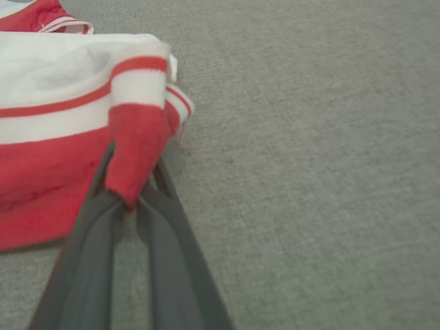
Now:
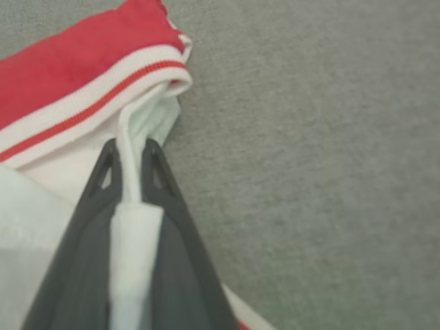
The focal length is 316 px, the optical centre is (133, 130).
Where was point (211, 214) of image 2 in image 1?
[181, 158]
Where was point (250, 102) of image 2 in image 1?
[212, 88]
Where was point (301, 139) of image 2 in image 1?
[248, 110]
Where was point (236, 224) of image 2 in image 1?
[199, 163]
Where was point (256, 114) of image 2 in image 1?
[217, 96]
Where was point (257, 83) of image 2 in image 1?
[218, 76]
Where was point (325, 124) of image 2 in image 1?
[266, 100]
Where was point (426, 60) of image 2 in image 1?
[343, 58]
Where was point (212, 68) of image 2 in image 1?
[185, 68]
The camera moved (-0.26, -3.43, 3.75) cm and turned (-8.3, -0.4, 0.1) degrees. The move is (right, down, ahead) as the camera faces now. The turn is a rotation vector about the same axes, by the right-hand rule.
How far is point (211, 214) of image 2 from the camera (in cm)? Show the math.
In image 1: (181, 158)
Lens distortion: small
Corrected for the turn = (181, 158) rotated by (8.3, 0.4, -0.1) degrees = (183, 112)
Shift in y = 112 - 214 = -102 px
Pixels from centre = 112 - 130 = -18 px
Depth = (focal length × move down - pixels from centre × move ahead) / shift = (316 × (-3.43) - (-18) × 3.75) / (-102) = (-1083.88 - (-67.5)) / (-102) = -1016.38 / (-102) = 10.0 cm
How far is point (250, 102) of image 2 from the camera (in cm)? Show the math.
In image 1: (212, 88)
Lens distortion: small
Corrected for the turn = (212, 88) rotated by (8.3, 0.4, -0.1) degrees = (217, 40)
Shift in y = 40 - 102 = -62 px
Pixels from centre = 40 - 130 = -90 px
Depth = (focal length × move down - pixels from centre × move ahead) / shift = (316 × (-3.43) - (-90) × 3.75) / (-62) = (-1083.88 - (-337.5)) / (-62) = -746.38 / (-62) = 12.0 cm
